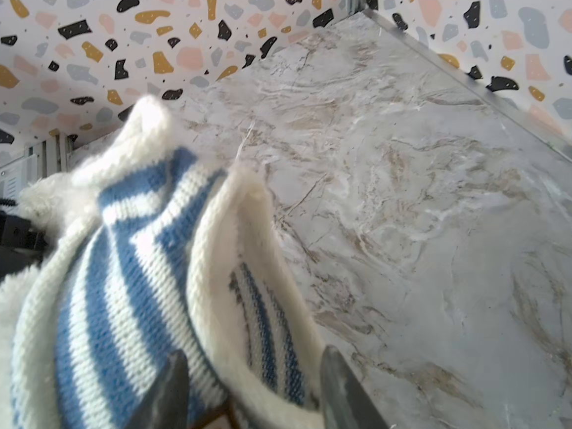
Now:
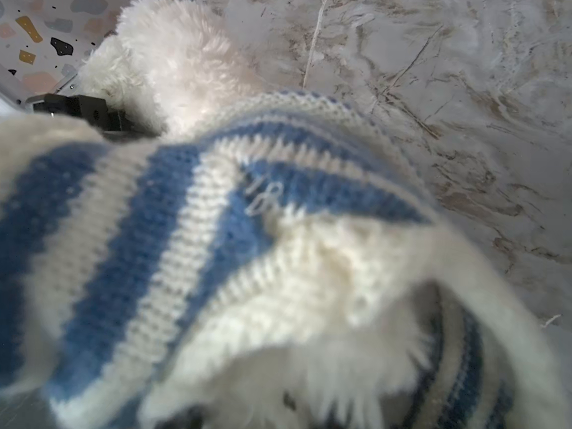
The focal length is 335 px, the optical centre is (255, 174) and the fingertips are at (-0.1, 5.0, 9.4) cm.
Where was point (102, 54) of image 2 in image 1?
[47, 184]
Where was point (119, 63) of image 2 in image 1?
[55, 196]
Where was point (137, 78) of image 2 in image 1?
[61, 213]
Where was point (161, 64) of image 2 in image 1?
[78, 208]
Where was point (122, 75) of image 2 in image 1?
[54, 205]
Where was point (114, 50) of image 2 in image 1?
[56, 185]
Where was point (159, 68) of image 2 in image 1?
[76, 210]
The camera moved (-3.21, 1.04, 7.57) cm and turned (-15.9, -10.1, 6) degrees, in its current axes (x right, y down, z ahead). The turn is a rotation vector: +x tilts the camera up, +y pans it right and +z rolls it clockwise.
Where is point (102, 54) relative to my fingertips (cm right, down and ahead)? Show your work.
Match in image 1: (47, 184)
Lens distortion: small, but non-square pixels can throw off triangulation
Depth by eye ≈ 22.5 cm
Right of the camera ≈ -10.3 cm
Down from the camera ≈ -7.6 cm
Offset = (right, down, depth) - fingertips = (-10.3, -7.6, 22.5) - (-0.1, 5.0, 9.4) = (-10.2, -12.6, 13.1) cm
Between the fingers? no
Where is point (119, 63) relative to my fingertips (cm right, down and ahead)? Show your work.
Match in image 1: (55, 196)
Lens distortion: small, but non-square pixels can throw off triangulation
Depth by eye ≈ 21.5 cm
Right of the camera ≈ -8.7 cm
Down from the camera ≈ -6.7 cm
Offset = (right, down, depth) - fingertips = (-8.7, -6.7, 21.5) - (-0.1, 5.0, 9.4) = (-8.6, -11.7, 12.1) cm
Between the fingers? no
